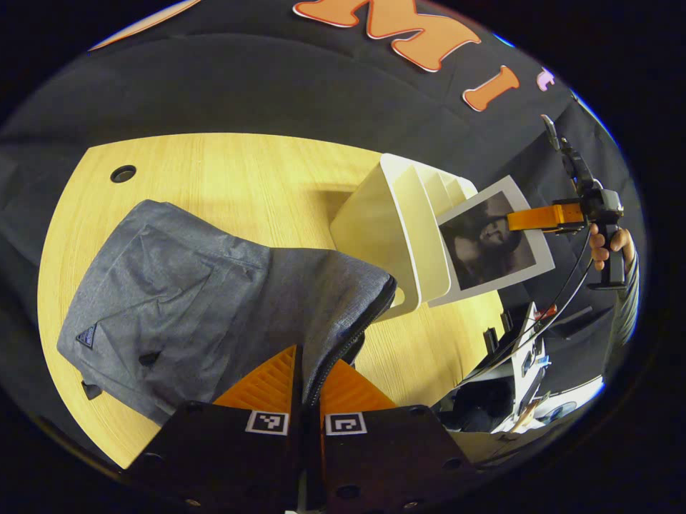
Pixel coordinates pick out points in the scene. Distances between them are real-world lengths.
- What's the as-the-crow-flies distance from the spot at [206, 336] to the spot at [428, 275]?
- Around 0.344 m, point to point.
- Judging by depth only, is the spot at [206, 336] nearer to the viewer than the spot at [428, 275]? (Y/N)
- Y
- In this picture, how far from the camera is the spot at [340, 328]?
- 0.111 m from the camera.
- How far is it from the spot at [340, 328] over to the spot at [199, 233]?
- They're about 0.271 m apart.
- If I'm looking through this camera, how far away is the spot at [342, 245]?
- The spot at [342, 245] sits about 0.418 m away.
